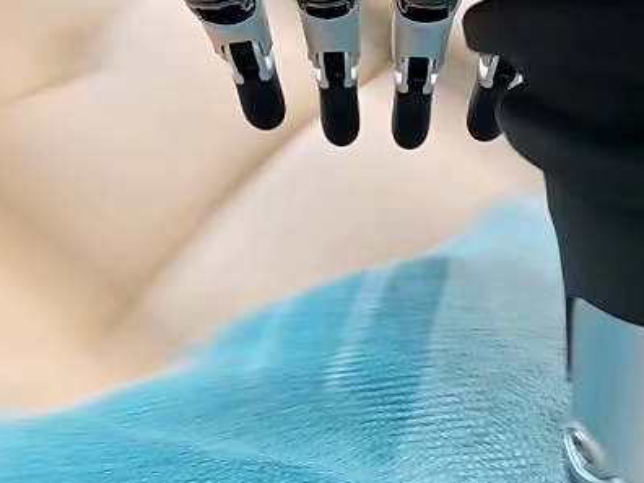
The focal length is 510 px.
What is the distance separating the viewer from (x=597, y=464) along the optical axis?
69 millimetres

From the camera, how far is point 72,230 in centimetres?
42.7

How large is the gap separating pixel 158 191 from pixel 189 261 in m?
0.07

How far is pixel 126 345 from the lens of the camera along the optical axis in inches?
15.50

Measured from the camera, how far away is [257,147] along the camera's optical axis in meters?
0.43

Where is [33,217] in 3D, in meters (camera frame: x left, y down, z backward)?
(0.231, -0.020, -0.437)

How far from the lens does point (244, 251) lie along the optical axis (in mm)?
399

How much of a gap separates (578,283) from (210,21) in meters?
0.12

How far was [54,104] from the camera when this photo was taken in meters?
0.47

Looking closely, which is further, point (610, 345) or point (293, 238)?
point (293, 238)

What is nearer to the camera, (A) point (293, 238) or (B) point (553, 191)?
(B) point (553, 191)

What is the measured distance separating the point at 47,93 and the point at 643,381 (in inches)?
20.24

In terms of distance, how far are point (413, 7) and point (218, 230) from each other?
11.91 inches

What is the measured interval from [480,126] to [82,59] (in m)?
0.43

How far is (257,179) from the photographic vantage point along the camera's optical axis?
418mm

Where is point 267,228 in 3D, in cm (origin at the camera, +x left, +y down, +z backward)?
(4.2, -1.0, -40.2)

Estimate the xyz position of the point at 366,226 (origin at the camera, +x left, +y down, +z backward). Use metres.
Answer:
(-0.034, -0.011, -0.385)

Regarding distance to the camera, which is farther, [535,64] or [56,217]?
[56,217]

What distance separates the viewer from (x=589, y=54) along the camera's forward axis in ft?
0.16

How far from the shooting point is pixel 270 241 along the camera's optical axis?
0.40 meters
